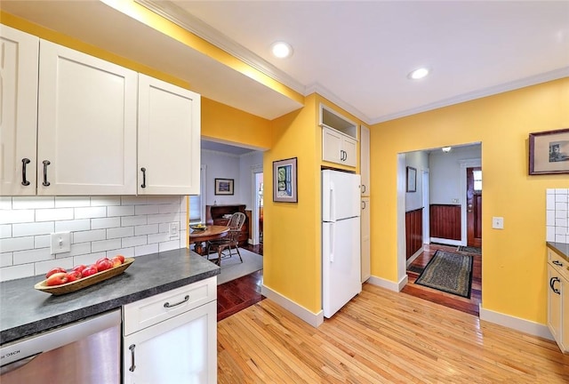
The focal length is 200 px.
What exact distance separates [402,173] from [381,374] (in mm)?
2337

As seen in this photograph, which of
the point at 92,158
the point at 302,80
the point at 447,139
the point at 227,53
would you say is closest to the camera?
the point at 92,158

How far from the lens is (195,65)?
1.52 meters

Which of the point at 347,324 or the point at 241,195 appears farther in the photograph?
the point at 241,195

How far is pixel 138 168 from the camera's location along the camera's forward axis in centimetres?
125

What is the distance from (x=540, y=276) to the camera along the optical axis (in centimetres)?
192

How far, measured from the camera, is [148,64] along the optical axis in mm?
1519

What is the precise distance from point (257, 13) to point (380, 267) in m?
3.17

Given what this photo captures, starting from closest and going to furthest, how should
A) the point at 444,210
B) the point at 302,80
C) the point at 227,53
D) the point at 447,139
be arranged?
the point at 227,53 → the point at 302,80 → the point at 447,139 → the point at 444,210

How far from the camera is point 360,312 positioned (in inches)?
92.9

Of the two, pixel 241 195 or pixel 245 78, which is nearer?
pixel 245 78

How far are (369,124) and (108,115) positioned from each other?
3.04 metres

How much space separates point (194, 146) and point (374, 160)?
2.53 m

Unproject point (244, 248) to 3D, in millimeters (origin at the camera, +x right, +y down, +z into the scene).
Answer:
(-998, 1393, 5051)

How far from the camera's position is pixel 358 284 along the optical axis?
2.64 m

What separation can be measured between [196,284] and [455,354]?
2205 mm

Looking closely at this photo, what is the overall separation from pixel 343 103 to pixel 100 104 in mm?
2287

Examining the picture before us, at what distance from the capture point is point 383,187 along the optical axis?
2.94m

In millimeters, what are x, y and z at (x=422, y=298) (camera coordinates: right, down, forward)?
(1785, 1372, 2643)

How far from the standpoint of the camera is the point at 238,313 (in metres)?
2.35

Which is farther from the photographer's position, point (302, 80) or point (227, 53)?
point (302, 80)

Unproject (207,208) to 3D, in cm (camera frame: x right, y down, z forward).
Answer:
(-194, 41, 516)

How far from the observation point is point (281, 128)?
251 centimetres
